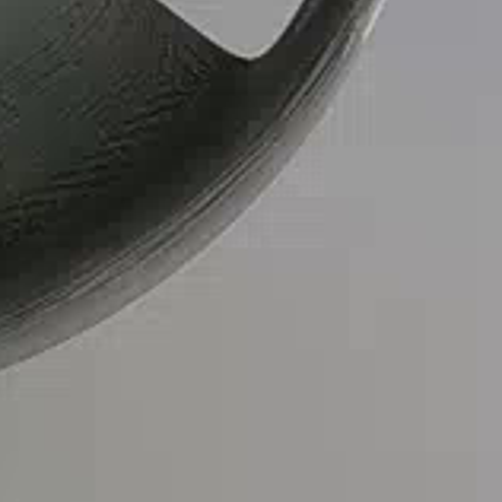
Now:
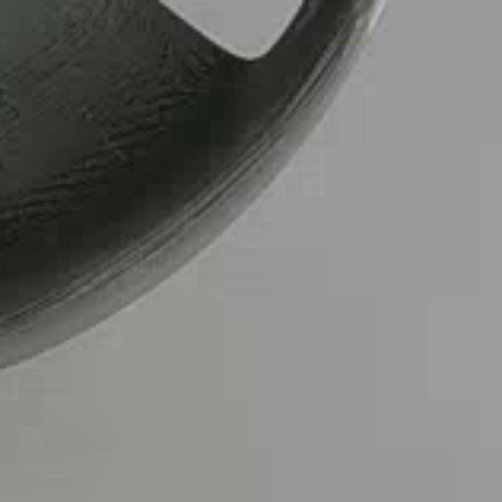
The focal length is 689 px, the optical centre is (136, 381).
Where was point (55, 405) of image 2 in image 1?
[41, 426]
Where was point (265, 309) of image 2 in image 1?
[228, 345]
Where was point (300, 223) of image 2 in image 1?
[261, 269]
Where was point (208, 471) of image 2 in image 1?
[175, 487]
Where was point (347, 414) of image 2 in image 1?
[301, 439]
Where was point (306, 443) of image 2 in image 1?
[263, 463]
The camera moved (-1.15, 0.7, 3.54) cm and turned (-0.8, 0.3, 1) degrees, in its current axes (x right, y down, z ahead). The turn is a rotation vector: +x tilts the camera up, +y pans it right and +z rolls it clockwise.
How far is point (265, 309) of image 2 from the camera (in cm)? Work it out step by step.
Match in image 1: (228, 345)
Lens distortion: small
With the camera's turn undone = (228, 345) rotated by (0.8, -0.3, -1) degrees = (224, 334)
Parallax in x = 224 - 265 = -41 px
Pixels from centre = 224 - 136 = 88 px
Depth = (focal length · move right - pixels from centre · move ahead) / parallax = (689 · (-1.15) - 88 · 3.54) / (-41) = (-792.35 - 311.52) / (-41) = -1103.87 / (-41) = 26.9 cm
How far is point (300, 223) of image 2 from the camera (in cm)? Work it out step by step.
Match in image 1: (261, 269)
Lens distortion: small
With the camera's turn undone = (261, 269) rotated by (0.8, -0.3, -1) degrees = (256, 257)
Parallax in x = 256 - 300 = -44 px
Pixels from centre = 256 - 136 = 120 px
Depth = (focal length · move right - pixels from centre · move ahead) / parallax = (689 · (-1.15) - 120 · 3.54) / (-44) = (-792.35 - 424.8) / (-44) = -1217.15 / (-44) = 27.7 cm
